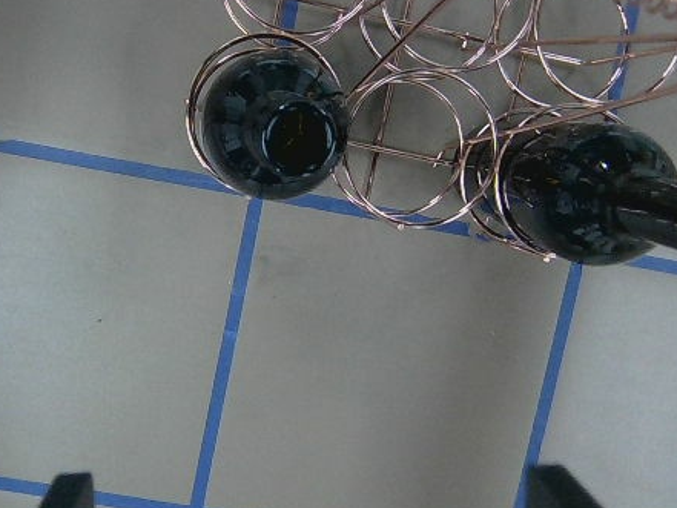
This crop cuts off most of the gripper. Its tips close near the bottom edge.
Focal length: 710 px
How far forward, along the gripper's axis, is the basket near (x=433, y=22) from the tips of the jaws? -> Roughly 0.345 meters
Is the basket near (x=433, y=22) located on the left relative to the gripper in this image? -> No
